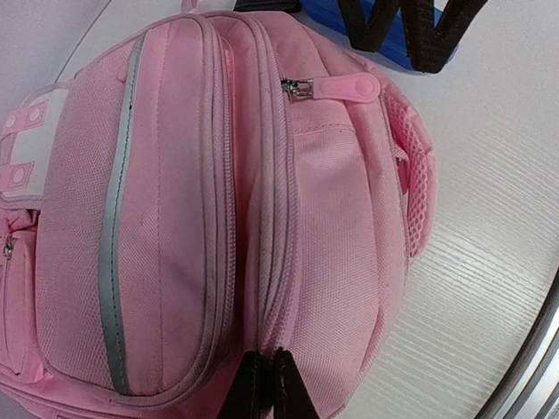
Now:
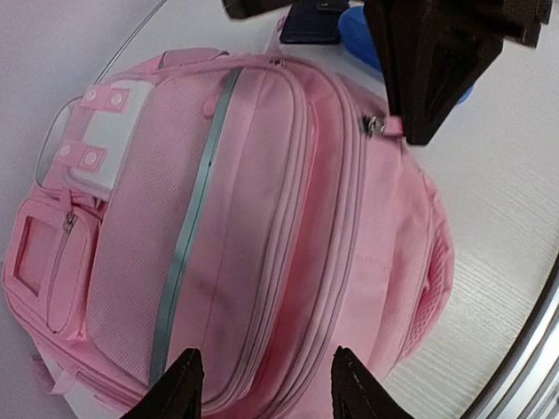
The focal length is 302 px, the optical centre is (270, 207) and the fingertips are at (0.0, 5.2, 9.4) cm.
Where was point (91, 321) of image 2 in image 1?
[46, 345]
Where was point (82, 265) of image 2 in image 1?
[25, 284]
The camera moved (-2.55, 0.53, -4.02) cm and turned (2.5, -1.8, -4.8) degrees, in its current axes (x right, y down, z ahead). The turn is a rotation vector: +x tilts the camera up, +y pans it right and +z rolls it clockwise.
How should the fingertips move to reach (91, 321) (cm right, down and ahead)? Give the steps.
Match in image 1: (46, 345)
Lens distortion: too large to triangulate
Depth by eye ≈ 18.7 cm
Right of the camera ≈ -13.3 cm
Down from the camera ≈ 8.5 cm
From the fingertips = (right, down, depth) - fingertips = (-13.3, 8.5, 18.7) - (0.0, 5.2, 9.4) = (-13.3, 3.3, 9.3) cm
Between the fingers? no
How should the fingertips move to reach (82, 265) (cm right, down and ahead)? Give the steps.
Match in image 1: (25, 284)
Lens distortion: too large to triangulate
Depth by eye ≈ 20.0 cm
Right of the camera ≈ -14.6 cm
Down from the camera ≈ 4.5 cm
From the fingertips = (right, down, depth) - fingertips = (-14.6, 4.5, 20.0) - (0.0, 5.2, 9.4) = (-14.6, -0.7, 10.6) cm
Between the fingers? no
